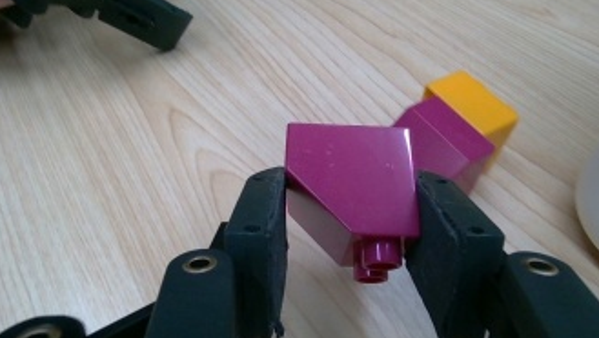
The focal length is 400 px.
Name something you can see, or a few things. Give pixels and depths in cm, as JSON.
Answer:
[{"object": "orange brick", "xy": [474, 104], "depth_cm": 14.6}, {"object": "magenta brick", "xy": [348, 188], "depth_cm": 9.3}]

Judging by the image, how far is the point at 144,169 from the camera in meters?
0.171

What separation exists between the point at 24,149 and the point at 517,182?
0.706 ft

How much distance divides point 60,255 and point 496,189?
0.171 meters

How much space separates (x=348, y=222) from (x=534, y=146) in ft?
0.423

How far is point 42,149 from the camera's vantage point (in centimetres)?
18.1

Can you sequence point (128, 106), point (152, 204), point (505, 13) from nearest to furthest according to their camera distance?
1. point (152, 204)
2. point (128, 106)
3. point (505, 13)

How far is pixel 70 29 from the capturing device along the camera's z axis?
0.240 metres

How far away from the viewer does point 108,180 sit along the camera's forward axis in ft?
0.552

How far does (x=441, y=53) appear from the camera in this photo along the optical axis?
0.712 feet

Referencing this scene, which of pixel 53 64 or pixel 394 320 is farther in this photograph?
pixel 53 64

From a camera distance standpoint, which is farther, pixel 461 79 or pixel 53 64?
pixel 53 64

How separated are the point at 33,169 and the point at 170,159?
2.28 inches

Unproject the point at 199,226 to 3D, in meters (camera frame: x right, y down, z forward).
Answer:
(-0.038, 0.022, 0.153)

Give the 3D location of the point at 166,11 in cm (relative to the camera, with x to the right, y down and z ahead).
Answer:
(-6.6, -7.9, 20.5)

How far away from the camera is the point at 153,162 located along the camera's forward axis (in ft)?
0.570

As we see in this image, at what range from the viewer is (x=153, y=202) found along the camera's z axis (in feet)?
0.526

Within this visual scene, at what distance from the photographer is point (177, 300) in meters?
0.061
